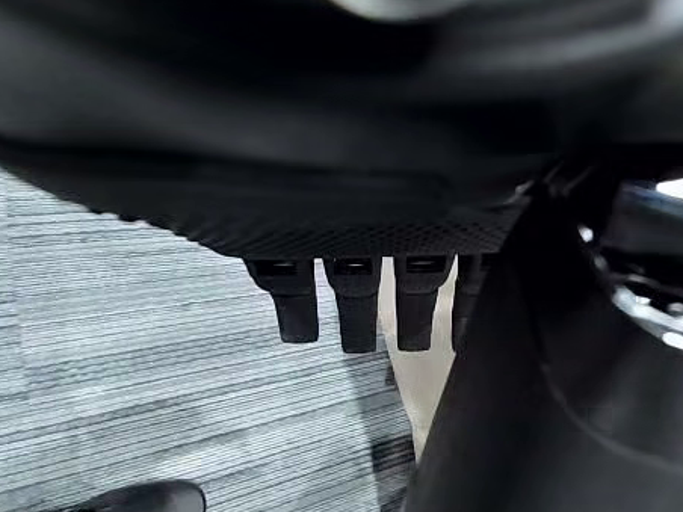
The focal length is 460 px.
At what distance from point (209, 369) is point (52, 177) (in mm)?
581

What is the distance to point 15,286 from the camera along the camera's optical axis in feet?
1.92

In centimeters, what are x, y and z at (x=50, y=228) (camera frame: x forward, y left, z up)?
(61.1, 35.2, 3.0)

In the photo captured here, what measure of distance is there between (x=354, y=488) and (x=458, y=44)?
67.3 cm

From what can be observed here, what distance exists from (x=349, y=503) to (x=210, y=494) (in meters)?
0.19

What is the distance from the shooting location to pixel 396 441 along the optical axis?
655 millimetres

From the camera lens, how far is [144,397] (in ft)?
1.91

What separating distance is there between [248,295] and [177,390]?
152mm

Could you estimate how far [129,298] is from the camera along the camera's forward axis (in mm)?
610

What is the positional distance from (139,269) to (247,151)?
0.61m

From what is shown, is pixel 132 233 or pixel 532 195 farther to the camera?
pixel 132 233

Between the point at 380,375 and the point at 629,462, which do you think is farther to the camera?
the point at 380,375

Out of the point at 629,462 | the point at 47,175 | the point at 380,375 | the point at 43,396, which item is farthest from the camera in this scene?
the point at 380,375

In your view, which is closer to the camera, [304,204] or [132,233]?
[304,204]

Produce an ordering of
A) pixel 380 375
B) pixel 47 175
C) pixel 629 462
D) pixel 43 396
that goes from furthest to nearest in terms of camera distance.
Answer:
pixel 380 375, pixel 43 396, pixel 47 175, pixel 629 462

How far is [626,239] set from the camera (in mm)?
53

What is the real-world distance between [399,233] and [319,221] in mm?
15

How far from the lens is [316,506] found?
1.974ft

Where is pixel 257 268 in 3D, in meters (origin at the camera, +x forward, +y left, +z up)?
(0.138, 0.024, -0.004)

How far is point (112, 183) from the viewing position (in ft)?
0.23

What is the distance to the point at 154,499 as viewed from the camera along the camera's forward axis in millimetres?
534

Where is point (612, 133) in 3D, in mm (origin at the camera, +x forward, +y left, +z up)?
(52, -32, 14)

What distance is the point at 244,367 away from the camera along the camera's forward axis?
62.3 centimetres
